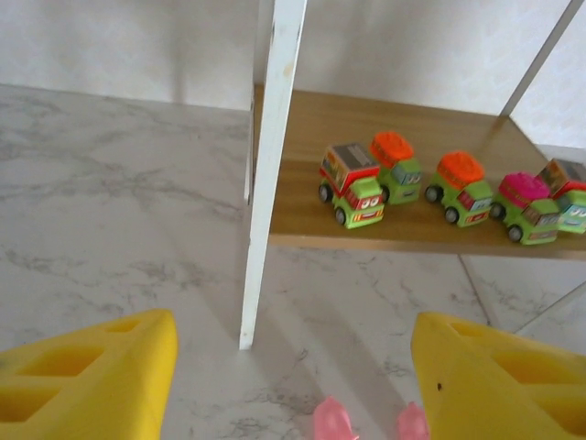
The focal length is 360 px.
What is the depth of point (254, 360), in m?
0.33
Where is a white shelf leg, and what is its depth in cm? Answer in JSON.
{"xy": [287, 16], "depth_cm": 13.2}
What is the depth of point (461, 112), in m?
0.40
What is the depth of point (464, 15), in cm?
52.7
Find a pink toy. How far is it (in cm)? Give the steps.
Pixel: (332, 425)
Edges: (313, 418), (349, 418)
Apparent size = 349 - 313 = 36 px
True size ≈ 2.9 cm
Distance = focal length × true size / apparent size = 360 × 2.9 / 36 = 29.0 cm
